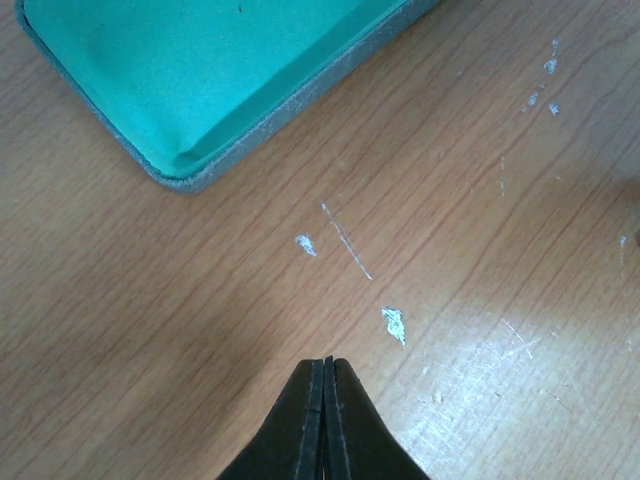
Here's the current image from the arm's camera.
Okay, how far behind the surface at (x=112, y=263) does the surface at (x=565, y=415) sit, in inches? 0.8
